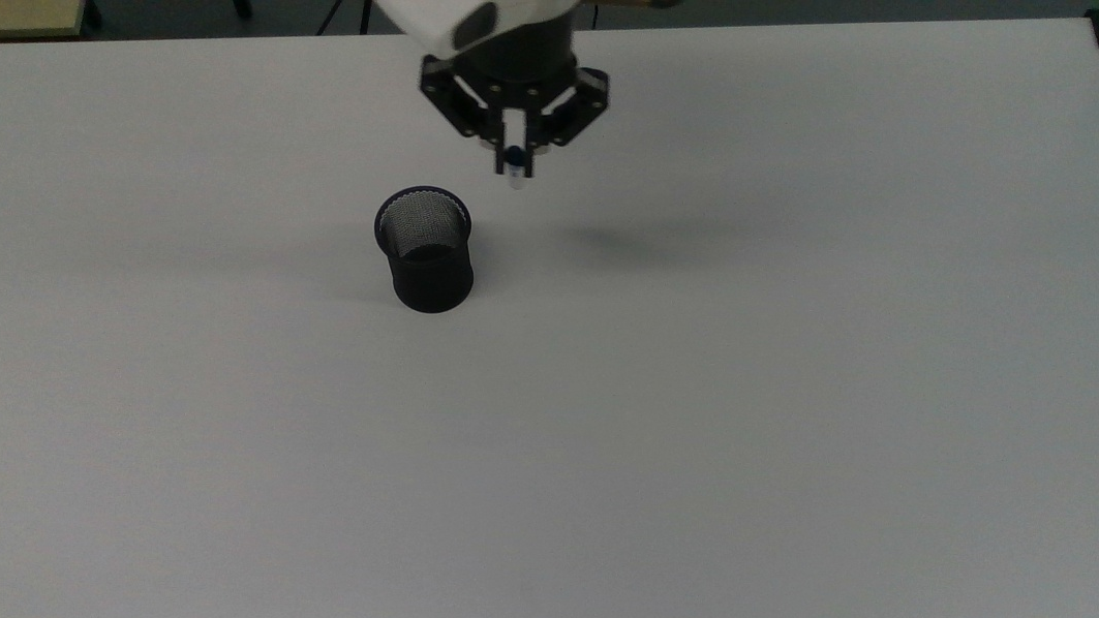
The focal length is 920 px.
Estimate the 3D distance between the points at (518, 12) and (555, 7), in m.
0.025
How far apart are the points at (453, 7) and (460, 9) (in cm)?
0.4
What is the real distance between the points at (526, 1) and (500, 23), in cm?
1.9
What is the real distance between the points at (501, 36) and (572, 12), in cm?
4.8
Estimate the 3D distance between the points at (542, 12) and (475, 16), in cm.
4.5
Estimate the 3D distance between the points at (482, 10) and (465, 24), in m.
0.012
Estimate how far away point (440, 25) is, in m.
0.497
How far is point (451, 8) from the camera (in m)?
0.498
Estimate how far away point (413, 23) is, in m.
0.502
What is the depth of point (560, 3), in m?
0.534
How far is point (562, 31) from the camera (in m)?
0.567
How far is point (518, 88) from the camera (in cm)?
62.6
